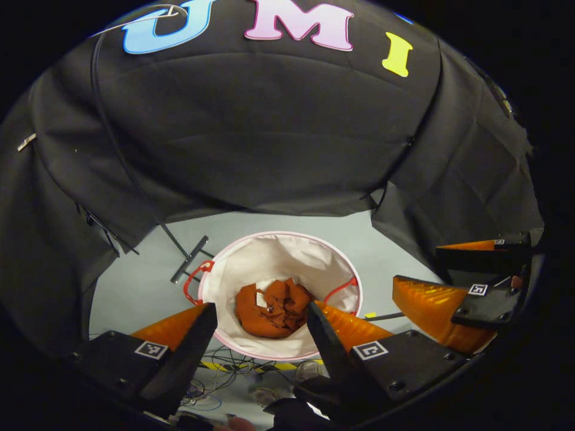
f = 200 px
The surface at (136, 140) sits 48.1 cm from the camera.
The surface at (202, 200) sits 84.8 cm from the camera.
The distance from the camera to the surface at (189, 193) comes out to 78.5 cm.
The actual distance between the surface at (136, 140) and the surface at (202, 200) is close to 45.4 cm.
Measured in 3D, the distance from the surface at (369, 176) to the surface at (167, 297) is 131.0 cm.
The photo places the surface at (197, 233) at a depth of 99.5 cm.
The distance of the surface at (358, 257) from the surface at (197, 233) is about 101.6 cm.
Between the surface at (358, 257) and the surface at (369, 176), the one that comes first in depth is the surface at (369, 176).
